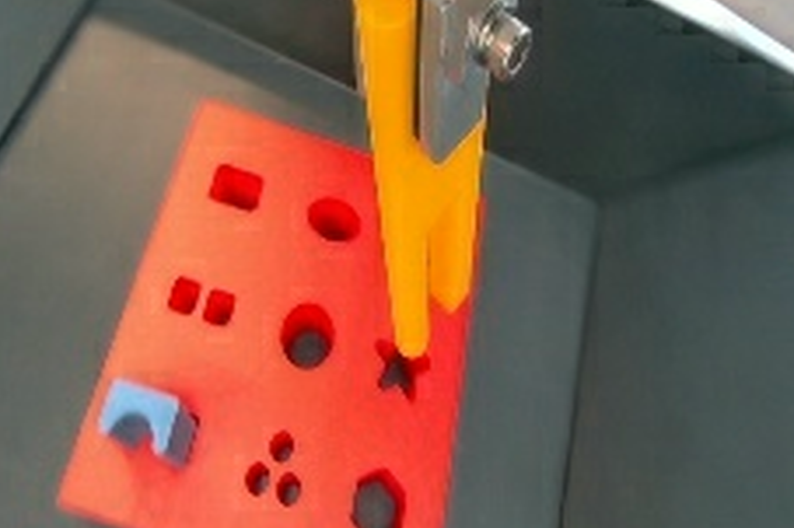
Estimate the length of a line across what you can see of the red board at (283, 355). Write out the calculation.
True size: about 22.6 cm
Endpoints: (131, 303), (455, 414)
Size in pixels = sqrt((455 - 131)^2 + (414 - 303)^2) = 342 px
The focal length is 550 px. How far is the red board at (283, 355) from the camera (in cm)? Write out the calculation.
Depth = focal length * true size / size in pixels = 550 * 22.6 / 342 = 36.3 cm
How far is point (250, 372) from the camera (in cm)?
36.1
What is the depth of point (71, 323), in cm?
40.5
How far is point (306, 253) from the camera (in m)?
0.395
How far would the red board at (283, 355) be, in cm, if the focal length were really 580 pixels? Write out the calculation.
Depth = focal length * true size / size in pixels = 580 * 22.6 / 342 = 38.3 cm
